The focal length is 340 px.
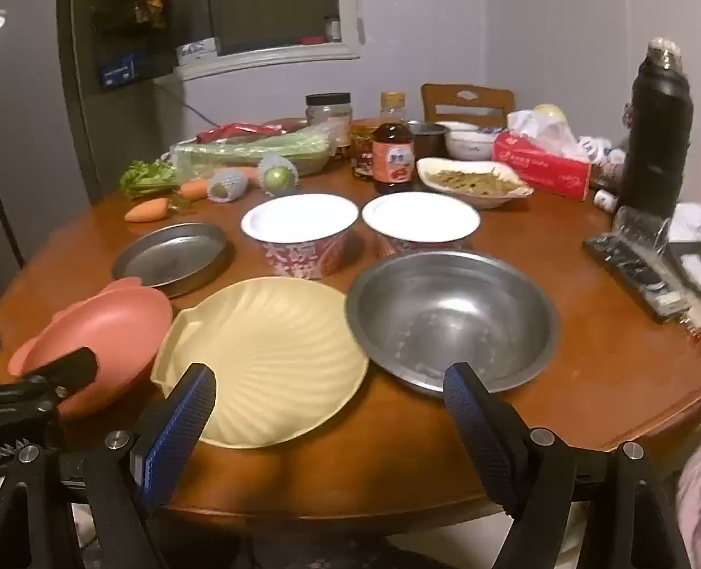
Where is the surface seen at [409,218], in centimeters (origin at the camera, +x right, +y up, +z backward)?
(6.1, 6.7, -34.7)

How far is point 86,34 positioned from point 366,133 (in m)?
0.995

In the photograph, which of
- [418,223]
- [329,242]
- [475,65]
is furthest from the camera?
[475,65]

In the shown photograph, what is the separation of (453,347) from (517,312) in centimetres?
5.7

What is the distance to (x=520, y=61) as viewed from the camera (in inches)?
40.77

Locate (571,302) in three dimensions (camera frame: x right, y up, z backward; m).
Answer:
(0.209, -0.019, -0.279)

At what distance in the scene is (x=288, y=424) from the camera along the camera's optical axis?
7.38 inches

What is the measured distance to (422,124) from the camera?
690 mm

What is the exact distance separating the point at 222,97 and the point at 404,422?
1518 millimetres

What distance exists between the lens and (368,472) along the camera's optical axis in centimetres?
17.0

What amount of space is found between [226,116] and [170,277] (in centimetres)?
128.8

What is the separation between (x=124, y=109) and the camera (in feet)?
3.130

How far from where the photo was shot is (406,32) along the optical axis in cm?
119.0

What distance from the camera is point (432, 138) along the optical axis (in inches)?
23.84

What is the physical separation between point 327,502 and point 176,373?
13.0cm

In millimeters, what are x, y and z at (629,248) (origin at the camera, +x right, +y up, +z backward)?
(360, 42, -334)

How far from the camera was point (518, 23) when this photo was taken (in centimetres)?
94.4

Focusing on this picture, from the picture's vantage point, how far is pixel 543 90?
0.970m

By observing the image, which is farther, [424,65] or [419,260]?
[424,65]

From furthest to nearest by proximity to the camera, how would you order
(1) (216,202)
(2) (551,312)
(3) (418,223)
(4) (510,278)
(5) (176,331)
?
1. (1) (216,202)
2. (3) (418,223)
3. (4) (510,278)
4. (5) (176,331)
5. (2) (551,312)

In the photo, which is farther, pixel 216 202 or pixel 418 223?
pixel 216 202

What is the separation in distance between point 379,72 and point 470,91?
1.319 feet

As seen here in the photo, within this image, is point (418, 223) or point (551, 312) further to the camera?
point (418, 223)
